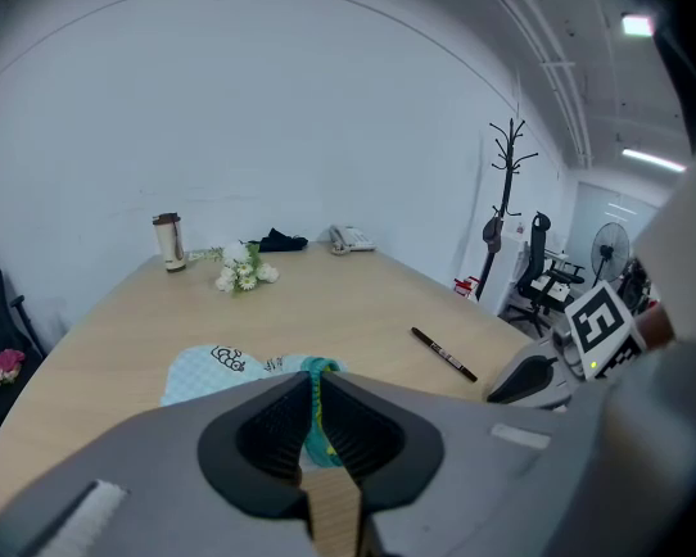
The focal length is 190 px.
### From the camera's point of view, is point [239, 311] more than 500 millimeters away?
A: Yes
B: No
B

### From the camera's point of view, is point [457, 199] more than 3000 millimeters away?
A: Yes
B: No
B

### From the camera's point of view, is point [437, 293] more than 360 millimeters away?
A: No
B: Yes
B

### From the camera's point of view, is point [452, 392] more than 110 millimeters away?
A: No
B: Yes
B

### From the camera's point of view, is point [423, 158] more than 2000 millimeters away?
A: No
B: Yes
A

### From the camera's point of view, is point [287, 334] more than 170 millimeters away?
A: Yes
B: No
A

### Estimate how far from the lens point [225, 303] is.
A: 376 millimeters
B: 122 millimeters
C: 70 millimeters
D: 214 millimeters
A

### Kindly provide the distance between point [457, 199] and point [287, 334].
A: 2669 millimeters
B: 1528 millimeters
B

